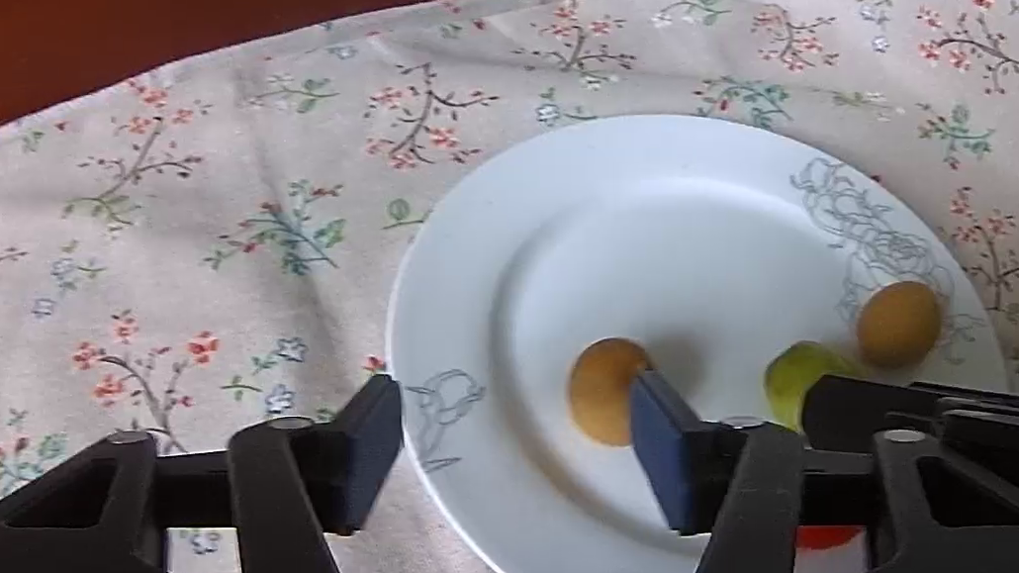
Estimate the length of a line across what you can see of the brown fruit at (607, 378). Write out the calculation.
Physical span ≈ 2.9 cm
Opposite edges: (592, 439), (617, 338)
Span in pixels = √((617 - 592)² + (439 - 338)²) = 104 px
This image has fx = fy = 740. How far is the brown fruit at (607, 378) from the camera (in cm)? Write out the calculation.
Depth = focal length · physical span / span in pixels = 740 · 2.9 / 104 = 20.6 cm
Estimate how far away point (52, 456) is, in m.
0.188
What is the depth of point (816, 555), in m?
0.172
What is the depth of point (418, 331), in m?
0.215
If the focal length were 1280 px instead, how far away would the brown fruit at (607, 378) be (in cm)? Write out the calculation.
Depth = focal length · physical span / span in pixels = 1280 · 2.9 / 104 = 35.7 cm
